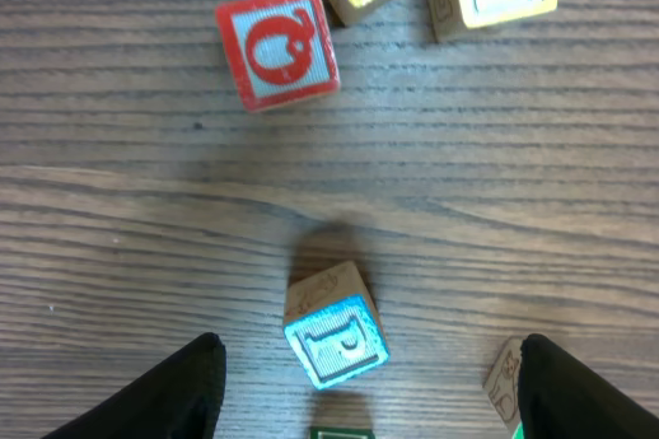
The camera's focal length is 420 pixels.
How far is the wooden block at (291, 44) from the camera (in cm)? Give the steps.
Physical size ~ 2.9 cm
Edge pixels: (228, 60), (329, 35)
Size in the image = sqrt((329 - 228)**2 + (60 - 35)**2) = 104 px
Distance from the camera = focal length * physical size / size in the image = 420 * 2.9 / 104 = 11.7 cm
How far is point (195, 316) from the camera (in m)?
0.165
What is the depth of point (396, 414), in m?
0.188
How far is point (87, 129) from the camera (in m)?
0.143
